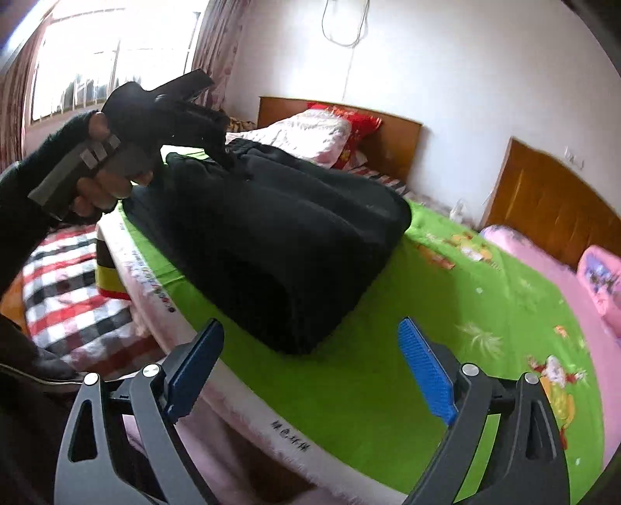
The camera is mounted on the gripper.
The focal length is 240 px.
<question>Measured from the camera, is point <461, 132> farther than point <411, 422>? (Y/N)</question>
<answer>Y</answer>
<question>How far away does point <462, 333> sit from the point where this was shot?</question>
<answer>Approximately 19.8 cm.</answer>
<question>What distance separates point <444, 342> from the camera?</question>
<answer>Roughly 18.5 cm.</answer>
